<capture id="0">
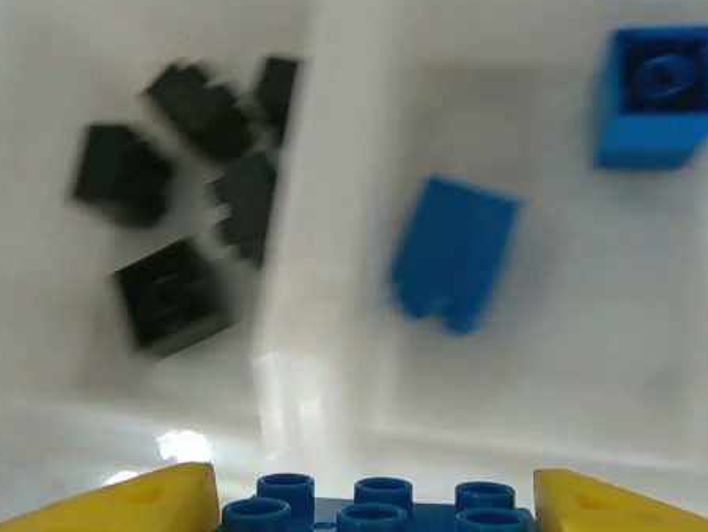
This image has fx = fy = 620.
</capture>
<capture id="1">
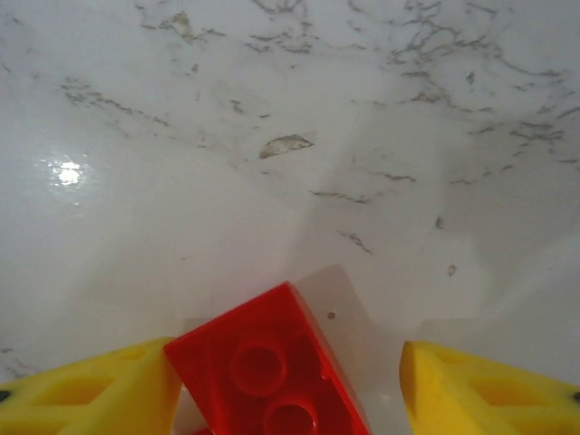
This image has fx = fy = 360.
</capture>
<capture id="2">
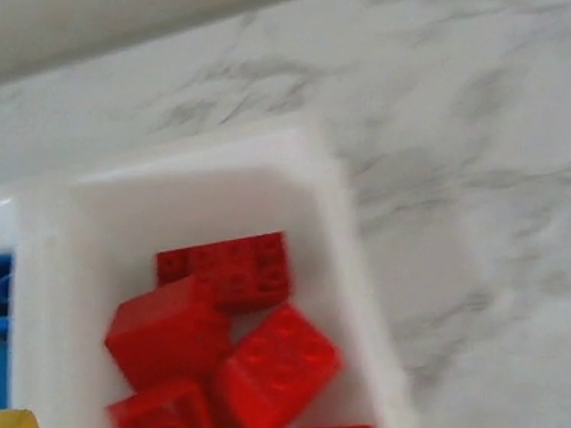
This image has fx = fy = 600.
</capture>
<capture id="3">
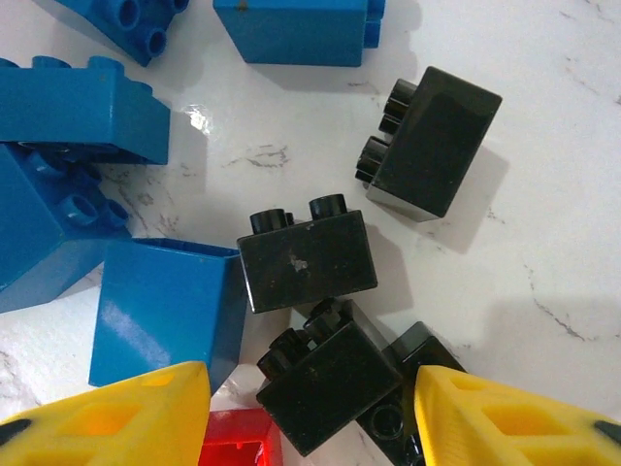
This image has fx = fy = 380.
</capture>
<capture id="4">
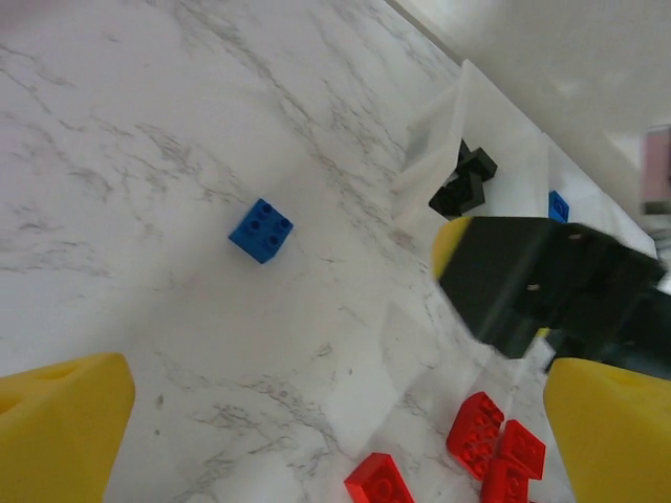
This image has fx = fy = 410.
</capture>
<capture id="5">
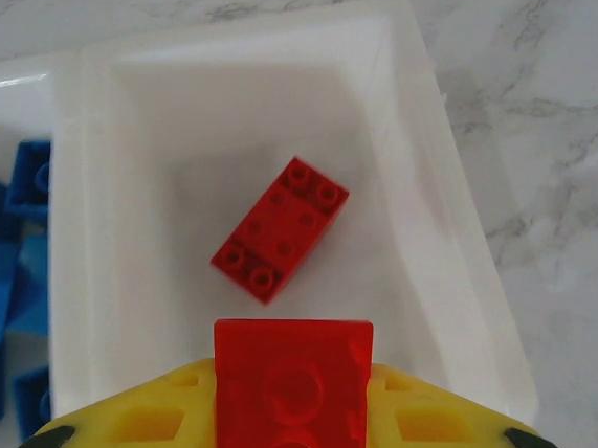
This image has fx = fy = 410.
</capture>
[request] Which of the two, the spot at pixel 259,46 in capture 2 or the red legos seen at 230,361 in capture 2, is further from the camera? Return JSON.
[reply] {"estimate": "spot at pixel 259,46 in capture 2"}
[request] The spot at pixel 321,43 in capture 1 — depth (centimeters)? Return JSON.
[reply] {"estimate_cm": 9.6}
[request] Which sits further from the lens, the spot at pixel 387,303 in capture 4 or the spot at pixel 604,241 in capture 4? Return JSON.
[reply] {"estimate": "spot at pixel 387,303 in capture 4"}
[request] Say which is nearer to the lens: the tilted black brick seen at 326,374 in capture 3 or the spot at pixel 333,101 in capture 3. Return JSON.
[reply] {"estimate": "tilted black brick seen at 326,374 in capture 3"}
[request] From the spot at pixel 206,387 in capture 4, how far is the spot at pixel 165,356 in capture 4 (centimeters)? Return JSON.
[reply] {"estimate_cm": 3.1}
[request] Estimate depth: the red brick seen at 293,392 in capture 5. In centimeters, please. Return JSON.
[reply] {"estimate_cm": 7.5}
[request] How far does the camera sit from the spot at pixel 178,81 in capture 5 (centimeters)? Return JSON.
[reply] {"estimate_cm": 15.3}
